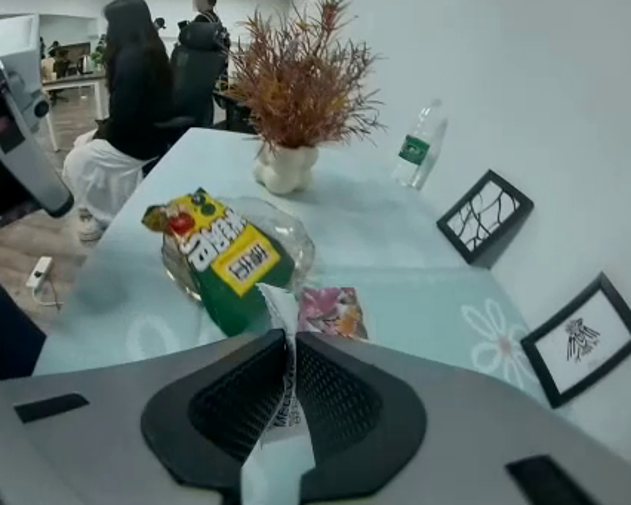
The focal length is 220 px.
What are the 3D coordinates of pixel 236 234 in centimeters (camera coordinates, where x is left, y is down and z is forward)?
(7.4, -1.6, 20.1)

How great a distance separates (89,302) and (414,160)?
63.7cm

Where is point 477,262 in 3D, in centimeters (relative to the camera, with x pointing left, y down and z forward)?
(-29.6, 2.6, 37.2)

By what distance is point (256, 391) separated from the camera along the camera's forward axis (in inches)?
3.31

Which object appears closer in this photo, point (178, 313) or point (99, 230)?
point (178, 313)

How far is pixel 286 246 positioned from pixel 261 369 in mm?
182

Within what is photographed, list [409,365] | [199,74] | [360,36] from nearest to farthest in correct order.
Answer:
[409,365], [360,36], [199,74]

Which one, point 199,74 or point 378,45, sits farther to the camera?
point 199,74

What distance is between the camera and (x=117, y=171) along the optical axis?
31.10 inches

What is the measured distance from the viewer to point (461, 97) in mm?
407

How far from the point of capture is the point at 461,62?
38.3 centimetres

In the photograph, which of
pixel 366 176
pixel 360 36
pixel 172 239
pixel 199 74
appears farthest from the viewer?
pixel 199 74

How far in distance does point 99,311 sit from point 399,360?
0.23m

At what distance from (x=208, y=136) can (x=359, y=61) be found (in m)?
0.39

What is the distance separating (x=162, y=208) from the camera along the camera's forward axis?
0.575 ft

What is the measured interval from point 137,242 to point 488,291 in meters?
0.51

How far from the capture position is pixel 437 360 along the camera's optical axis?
0.724 ft

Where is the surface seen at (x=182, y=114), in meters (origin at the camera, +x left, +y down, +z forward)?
(0.695, -0.719, 0.918)

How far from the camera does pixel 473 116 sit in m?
0.39

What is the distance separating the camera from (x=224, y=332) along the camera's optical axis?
167mm

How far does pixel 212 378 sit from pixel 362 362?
5.1 centimetres

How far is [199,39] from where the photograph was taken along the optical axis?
834mm
